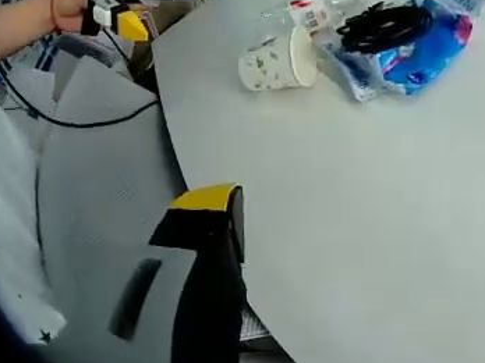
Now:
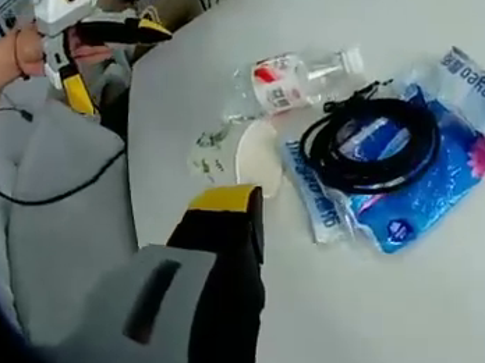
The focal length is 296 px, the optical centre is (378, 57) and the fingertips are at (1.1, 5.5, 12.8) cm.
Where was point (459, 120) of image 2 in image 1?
[444, 10]
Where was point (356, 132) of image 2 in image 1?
[373, 30]
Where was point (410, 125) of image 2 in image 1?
[411, 21]
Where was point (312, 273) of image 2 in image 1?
[350, 126]
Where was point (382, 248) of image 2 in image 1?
[405, 89]
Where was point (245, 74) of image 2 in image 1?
[279, 10]
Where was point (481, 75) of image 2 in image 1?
out of view
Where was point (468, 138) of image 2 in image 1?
[452, 21]
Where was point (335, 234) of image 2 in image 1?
[367, 92]
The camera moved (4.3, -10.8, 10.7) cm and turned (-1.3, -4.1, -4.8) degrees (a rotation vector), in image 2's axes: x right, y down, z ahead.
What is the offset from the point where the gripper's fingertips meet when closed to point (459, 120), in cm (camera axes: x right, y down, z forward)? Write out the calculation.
Same point in image 1: (444, 10)
Lens distortion: small
Corrected for the turn = (444, 10) rotated by (1.3, 4.1, 4.8) degrees = (471, 9)
Disparity in y = 9 − 120 = -111 px
Pixels from centre = 9 − 57 = -48 px
Depth = (focal length × move down − pixels from centre × move ahead) ÷ disparity = (296 × (-10.8) − (-48) × 10.7) ÷ (-111) = (-3196.8 − (-513.6)) ÷ (-111) = -2683.2 ÷ (-111) = 24.2 cm
Right of the camera ≈ 6.9 cm
Down from the camera ≈ 5.4 cm
Offset = (right, down, depth) − fingertips = (6.9, 5.4, 24.2) − (1.1, 5.5, 12.8) = (5.8, -0.1, 11.4) cm
Between the fingers? no
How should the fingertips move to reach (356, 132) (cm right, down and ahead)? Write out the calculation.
Same point in image 1: (373, 30)
Lens distortion: small
Corrected for the turn = (373, 30) rotated by (1.3, 4.1, 4.8) degrees = (397, 24)
Disparity in y = 24 − 132 = -108 px
Pixels from centre = 24 − 57 = -33 px
Depth = (focal length × move down − pixels from centre × move ahead) ÷ disparity = (296 × (-10.8) − (-33) × 10.7) ÷ (-108) = (-3196.8 − (-353.1)) ÷ (-108) = -2843.7 ÷ (-108) = 26.3 cm
Right of the camera ≈ -2.0 cm
Down from the camera ≈ 6.9 cm
Offset = (right, down, depth) − fingertips = (-2.0, 6.9, 26.3) − (1.1, 5.5, 12.8) = (-3.1, 1.4, 13.5) cm
Between the fingers? no
